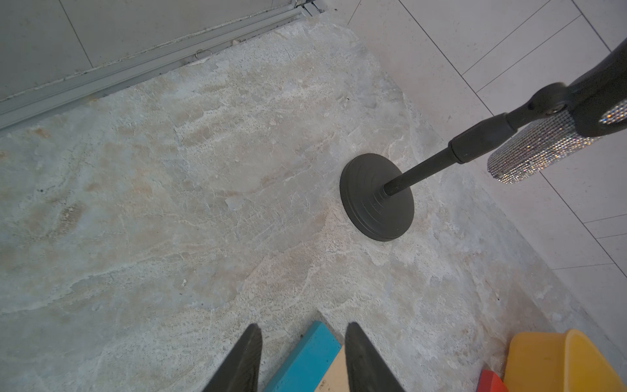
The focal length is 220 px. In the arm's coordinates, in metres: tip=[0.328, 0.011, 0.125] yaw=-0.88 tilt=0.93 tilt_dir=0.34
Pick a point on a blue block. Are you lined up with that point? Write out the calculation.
Blue block: at (299, 374)
Going straight down, the gripper lands at: (249, 314)
Gap right in the image ≈ 0.042 m
Gap up in the image ≈ -0.042 m
Image right, in the arm's axes = (cos(yaw), sin(yaw)) = (cos(-0.88), sin(-0.88)) = (0.637, -0.771)
Image up, in the arm's axes = (-sin(yaw), cos(yaw)) = (0.771, 0.637)
Move = gap right * image right + gap up * image up = 0.042 * (0.637, -0.771) + (-0.042) * (0.771, 0.637) = (-0.006, -0.059) m
Target = tip + move = (0.328, 0.011) + (-0.006, -0.059) = (0.322, -0.048) m
Length of the move = sqrt((-0.006)^2 + (-0.059)^2) = 0.059 m
Lined up (within 0.02 m)? 0.059 >= 0.02, so no
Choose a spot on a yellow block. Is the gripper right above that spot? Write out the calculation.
Yellow block: at (336, 370)
Going straight down, the gripper lands at: (249, 314)
Gap right in the image ≈ 0.077 m
Gap up in the image ≈ -0.043 m
Image right, in the arm's axes = (cos(yaw), sin(yaw)) = (cos(-0.88), sin(-0.88)) = (0.637, -0.771)
Image up, in the arm's axes = (-sin(yaw), cos(yaw)) = (0.771, 0.637)
Move = gap right * image right + gap up * image up = 0.077 * (0.637, -0.771) + (-0.043) * (0.771, 0.637) = (0.016, -0.087) m
Target = tip + move = (0.328, 0.011) + (0.016, -0.087) = (0.344, -0.076) m
Length of the move = sqrt(0.016^2 + (-0.087)^2) = 0.088 m
Lined up (within 0.02 m)? 0.088 >= 0.02, so no
